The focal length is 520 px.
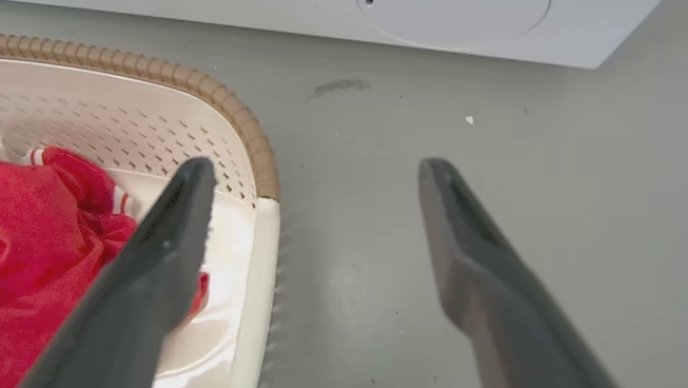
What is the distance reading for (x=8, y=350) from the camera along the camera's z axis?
29.1 centimetres

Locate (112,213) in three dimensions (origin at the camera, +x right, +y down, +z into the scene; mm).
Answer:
(-165, 14, 363)

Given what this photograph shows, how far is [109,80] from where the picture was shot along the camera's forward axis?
0.257m

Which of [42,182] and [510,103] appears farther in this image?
[510,103]

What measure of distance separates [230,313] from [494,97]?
9.78 inches

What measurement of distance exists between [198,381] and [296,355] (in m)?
0.065

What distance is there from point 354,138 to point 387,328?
13.7cm

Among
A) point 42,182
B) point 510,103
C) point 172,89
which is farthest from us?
point 510,103

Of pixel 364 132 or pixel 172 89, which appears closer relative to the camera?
pixel 172 89

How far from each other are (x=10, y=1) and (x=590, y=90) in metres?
0.505

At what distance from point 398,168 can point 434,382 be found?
0.145 metres

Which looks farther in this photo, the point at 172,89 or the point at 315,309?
the point at 315,309

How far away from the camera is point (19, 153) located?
1.155 ft

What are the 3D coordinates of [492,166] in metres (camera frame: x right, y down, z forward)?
(0.106, -0.021, 0.386)

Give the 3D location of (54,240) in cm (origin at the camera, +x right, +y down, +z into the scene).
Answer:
(-17.8, 2.9, 31.2)

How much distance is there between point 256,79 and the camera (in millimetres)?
410

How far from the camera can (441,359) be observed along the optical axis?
1.163 feet

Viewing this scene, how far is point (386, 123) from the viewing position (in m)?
0.398

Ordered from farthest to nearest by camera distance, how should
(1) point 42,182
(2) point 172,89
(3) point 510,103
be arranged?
1. (3) point 510,103
2. (1) point 42,182
3. (2) point 172,89

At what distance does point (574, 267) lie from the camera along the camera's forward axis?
1.201 ft

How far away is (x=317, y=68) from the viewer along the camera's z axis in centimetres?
41.1

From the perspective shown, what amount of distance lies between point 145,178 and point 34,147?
3.19 inches

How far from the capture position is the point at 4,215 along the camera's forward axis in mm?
305
